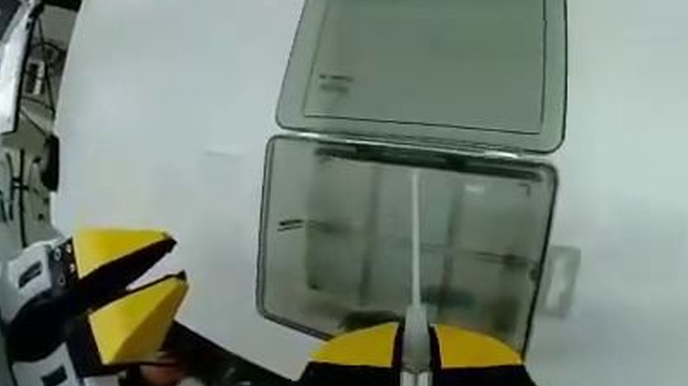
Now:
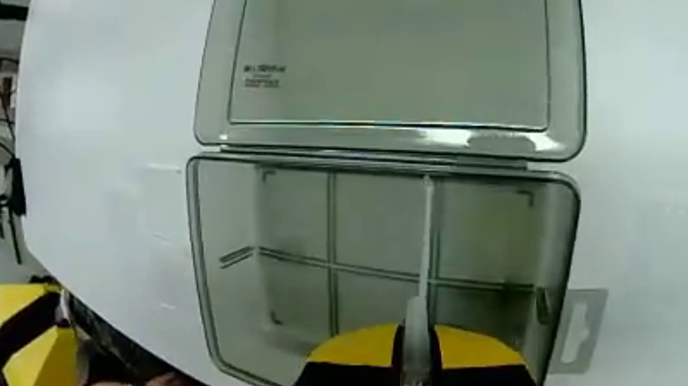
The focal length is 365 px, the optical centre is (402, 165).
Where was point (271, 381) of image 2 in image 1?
[308, 327]
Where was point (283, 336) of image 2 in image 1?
[317, 299]
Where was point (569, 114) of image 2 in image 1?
[555, 123]
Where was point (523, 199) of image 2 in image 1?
[522, 189]
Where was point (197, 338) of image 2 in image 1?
[231, 305]
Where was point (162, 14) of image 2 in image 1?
[238, 25]
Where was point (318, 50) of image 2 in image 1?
[379, 69]
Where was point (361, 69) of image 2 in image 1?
[410, 85]
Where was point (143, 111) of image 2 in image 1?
[213, 103]
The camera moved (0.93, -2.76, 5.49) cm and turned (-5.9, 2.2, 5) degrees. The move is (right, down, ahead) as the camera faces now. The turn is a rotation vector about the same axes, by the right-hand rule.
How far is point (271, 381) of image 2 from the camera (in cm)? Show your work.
Same point in image 1: (308, 327)
Lens distortion: too large to triangulate
Depth ≈ 15.4 cm
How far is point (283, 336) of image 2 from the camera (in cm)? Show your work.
Same point in image 1: (317, 299)
Lens distortion: too large to triangulate
Depth ≈ 19.7 cm
